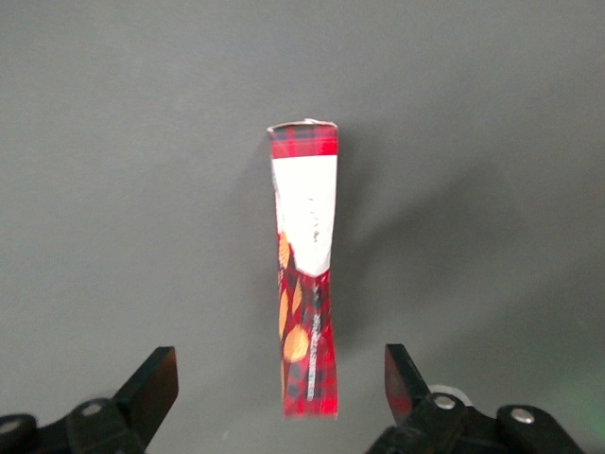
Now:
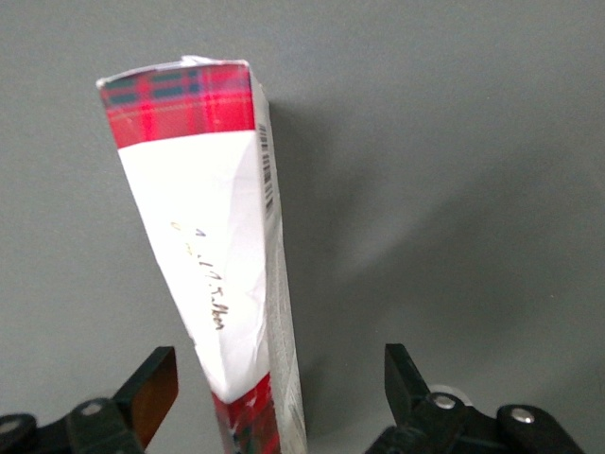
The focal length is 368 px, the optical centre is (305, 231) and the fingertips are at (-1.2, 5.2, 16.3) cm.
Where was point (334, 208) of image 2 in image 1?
[353, 192]
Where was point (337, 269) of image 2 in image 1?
[354, 233]
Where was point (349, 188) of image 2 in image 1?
[363, 181]
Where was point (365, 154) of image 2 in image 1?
[374, 160]
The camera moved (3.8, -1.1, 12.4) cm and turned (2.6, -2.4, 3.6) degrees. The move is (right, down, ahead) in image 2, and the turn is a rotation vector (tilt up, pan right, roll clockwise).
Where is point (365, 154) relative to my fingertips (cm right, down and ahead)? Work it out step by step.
Match in image 1: (374, 160)
Lens distortion: small
With the camera's turn undone = (374, 160) rotated by (-2.6, 2.4, -3.6) degrees = (385, 172)
Parallax in x = 385 − 365 = 20 px
Pixels from centre = 385 − 305 = 80 px
Depth = (focal length × move right − pixels from centre × move ahead) / parallax = (368 × 3.8 − 80 × 12.4) / 20 = (1398.4 − 992) / 20 = 406.4 / 20 = 20.3 cm
Right of the camera = (x − centre x) × depth / focal length = (365 − 305) × 20.3 / 368 = 3.3 cm
Down from the camera = (y − centre y) × depth / focal length = (154 − 231) × 20.3 / 368 = -4.2 cm
From the fingertips = (right, down, depth) − fingertips = (3.3, -4.2, 20.3) − (-1.2, 5.2, 16.3) = (4.5, -9.4, 4.0) cm
Between the fingers? no
